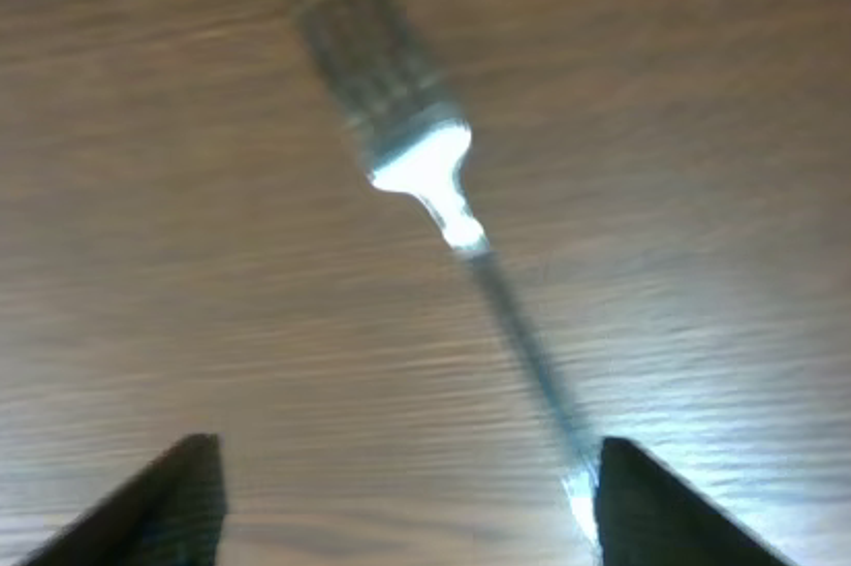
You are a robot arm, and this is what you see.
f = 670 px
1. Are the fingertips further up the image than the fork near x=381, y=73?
No.
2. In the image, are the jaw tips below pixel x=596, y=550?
No.
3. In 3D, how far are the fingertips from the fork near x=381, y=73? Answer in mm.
It's 114mm.
